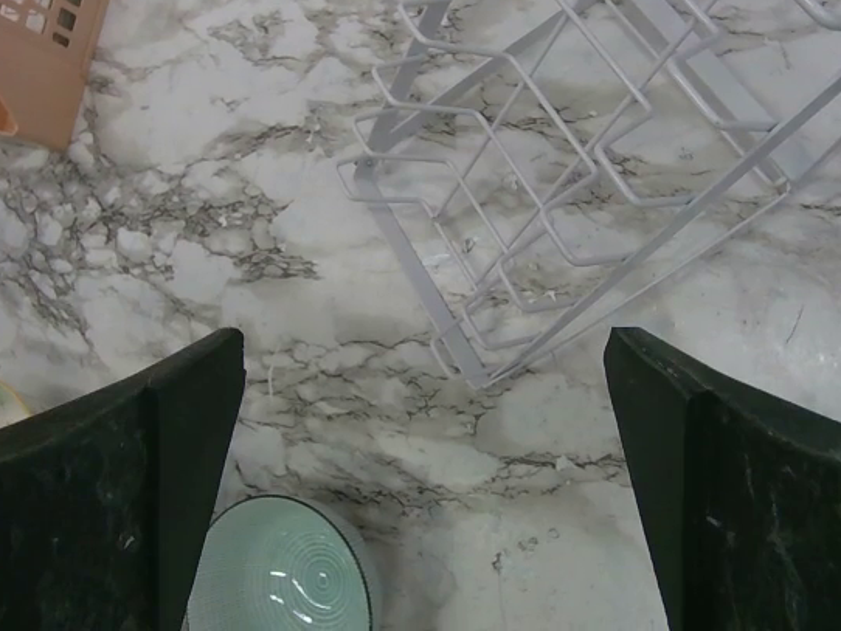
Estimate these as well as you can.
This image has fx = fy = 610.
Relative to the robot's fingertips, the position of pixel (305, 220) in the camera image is higher.
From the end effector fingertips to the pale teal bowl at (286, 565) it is 299 millimetres.
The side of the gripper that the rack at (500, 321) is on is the right.
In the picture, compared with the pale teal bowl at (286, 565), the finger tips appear higher.
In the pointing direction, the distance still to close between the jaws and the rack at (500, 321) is 116 millimetres.
